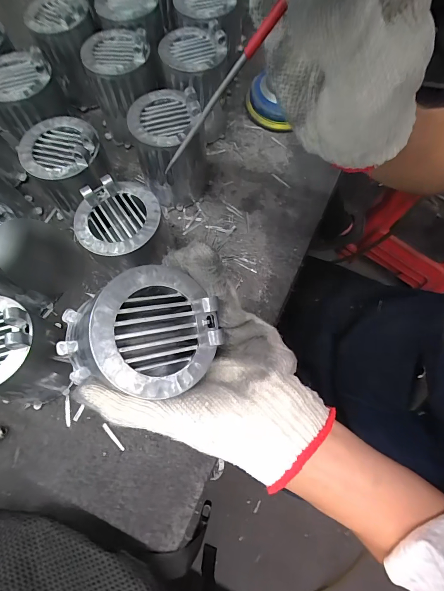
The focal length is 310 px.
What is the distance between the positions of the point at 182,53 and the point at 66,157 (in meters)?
0.210

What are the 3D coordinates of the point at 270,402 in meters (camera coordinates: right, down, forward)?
(0.032, 0.069, 0.202)

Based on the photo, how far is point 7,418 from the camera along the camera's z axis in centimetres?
35.6

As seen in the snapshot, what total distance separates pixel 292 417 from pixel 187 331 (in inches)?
3.52

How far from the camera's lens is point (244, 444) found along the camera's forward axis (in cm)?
19.8

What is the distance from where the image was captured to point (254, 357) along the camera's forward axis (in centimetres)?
21.4

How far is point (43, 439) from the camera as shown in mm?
349

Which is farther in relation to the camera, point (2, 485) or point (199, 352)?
point (2, 485)

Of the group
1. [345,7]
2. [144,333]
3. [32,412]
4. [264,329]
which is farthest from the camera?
[32,412]

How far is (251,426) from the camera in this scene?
0.198 metres

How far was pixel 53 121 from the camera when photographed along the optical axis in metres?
0.361

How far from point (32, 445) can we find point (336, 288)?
479 mm

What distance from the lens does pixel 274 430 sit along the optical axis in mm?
198

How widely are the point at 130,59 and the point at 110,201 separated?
0.214 m

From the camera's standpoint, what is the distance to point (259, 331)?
0.757ft

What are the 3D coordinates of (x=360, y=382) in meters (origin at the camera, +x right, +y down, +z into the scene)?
(0.187, 0.118, 0.425)

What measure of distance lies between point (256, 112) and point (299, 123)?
347mm

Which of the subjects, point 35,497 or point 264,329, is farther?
point 35,497

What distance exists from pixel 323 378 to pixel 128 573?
1.067 ft

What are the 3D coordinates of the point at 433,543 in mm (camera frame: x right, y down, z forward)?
(138, 162, 205)

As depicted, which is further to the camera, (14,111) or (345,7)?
(14,111)

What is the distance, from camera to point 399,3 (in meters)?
0.129

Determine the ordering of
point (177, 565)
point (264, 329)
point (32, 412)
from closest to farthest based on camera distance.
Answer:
point (264, 329) → point (177, 565) → point (32, 412)
